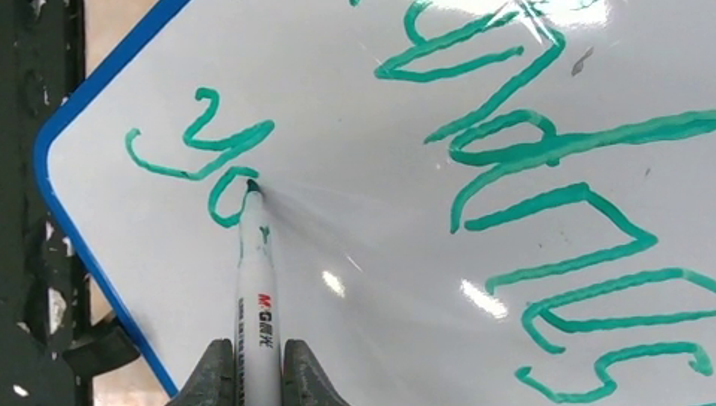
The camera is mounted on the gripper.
Q: depth from camera for point (443, 166)
Use millimetres. Reply in plain English.
A: About 157 millimeters from the camera.
Q: depth from camera for point (689, 142)
Use millimetres. Reply in plain English.
A: About 136 millimeters from the camera.
Q: depth from camera for point (72, 88)
Use millimetres. Reply in plain English.
A: About 243 millimeters from the camera.
Q: depth from camera for point (3, 333)
Use millimetres. Reply in plain English.
A: About 236 millimeters from the camera.
Q: depth from camera for point (446, 288)
Use millimetres. Reply in plain English.
A: About 166 millimeters from the camera.
Q: depth from camera for point (160, 266)
Use millimetres. Reply in plain English.
A: About 205 millimeters from the camera.
Q: Calculate the distance from point (72, 88) to point (443, 166). Use millimetres. Reply in plain English.
A: Around 160 millimeters, point to point.
